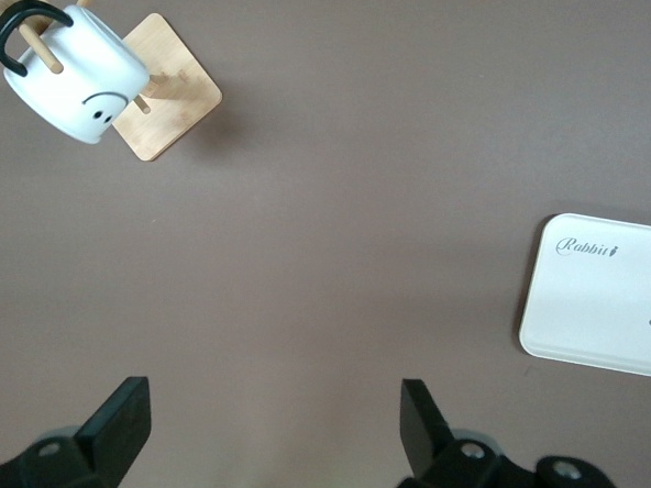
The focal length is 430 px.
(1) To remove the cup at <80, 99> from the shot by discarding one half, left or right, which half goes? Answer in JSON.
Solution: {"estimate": "left"}
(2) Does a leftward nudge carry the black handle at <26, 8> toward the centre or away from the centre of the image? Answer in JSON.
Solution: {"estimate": "away from the centre"}
